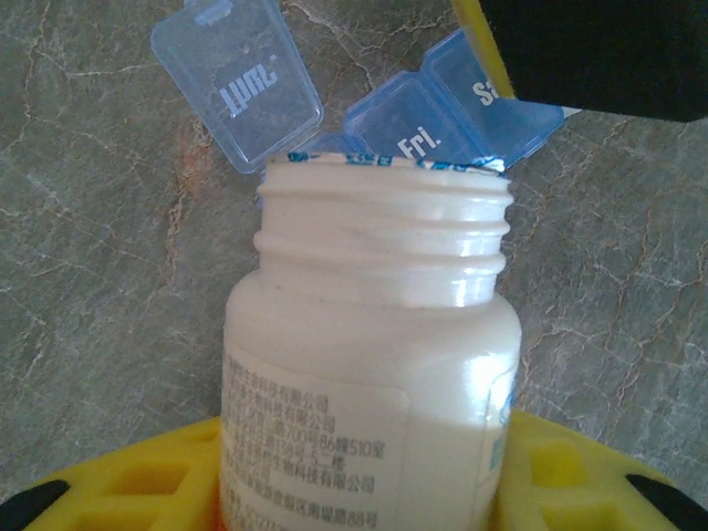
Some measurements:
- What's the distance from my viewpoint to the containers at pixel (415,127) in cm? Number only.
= 11.9
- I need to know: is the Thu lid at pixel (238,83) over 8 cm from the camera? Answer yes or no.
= yes
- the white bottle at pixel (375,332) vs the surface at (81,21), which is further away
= surface at (81,21)
